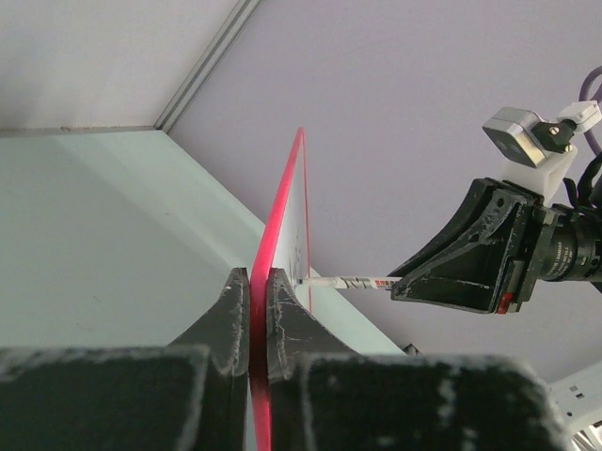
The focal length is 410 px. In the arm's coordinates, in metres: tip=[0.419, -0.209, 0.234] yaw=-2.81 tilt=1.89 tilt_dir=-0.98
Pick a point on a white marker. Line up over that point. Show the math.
White marker: at (370, 286)
Going straight down, the gripper lands at: (261, 277)
Gap right in the picture ≈ 0.140 m
Gap up in the picture ≈ 0.158 m (measured in the arm's xy plane; from this camera angle, the point appears below the landing spot)
Picture right, in the arm's axes = (cos(yaw), sin(yaw)) = (cos(-2.81), sin(-2.81)) = (-0.946, -0.326)
Picture up, in the arm's axes = (-sin(yaw), cos(yaw)) = (0.326, -0.946)
Move = gap right × picture right + gap up × picture up = 0.140 × (-0.946, -0.326) + 0.158 × (0.326, -0.946) = (-0.081, -0.195) m
New position = tip + move = (0.419, -0.209) + (-0.081, -0.195) = (0.338, -0.404) m
Length of the move = √((-0.081)² + (-0.195)²) = 0.211 m
Already lined up (within 0.02 m)? 0.211 ≥ 0.02, so no
